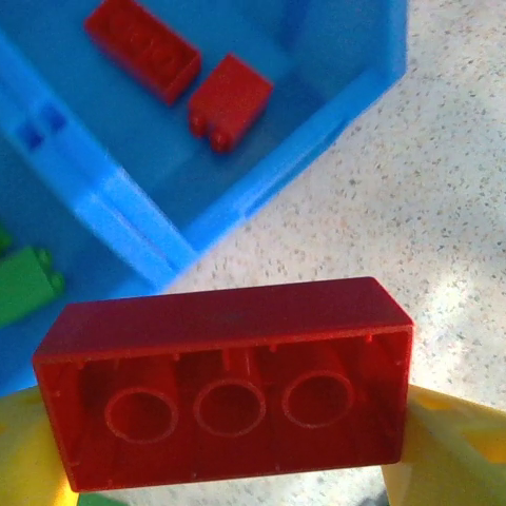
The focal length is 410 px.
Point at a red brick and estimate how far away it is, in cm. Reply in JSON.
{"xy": [225, 381], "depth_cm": 7.1}
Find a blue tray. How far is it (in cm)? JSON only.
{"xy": [242, 201], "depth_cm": 19.9}
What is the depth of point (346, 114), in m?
0.204
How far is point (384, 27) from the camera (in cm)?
18.2
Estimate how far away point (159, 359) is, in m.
0.075
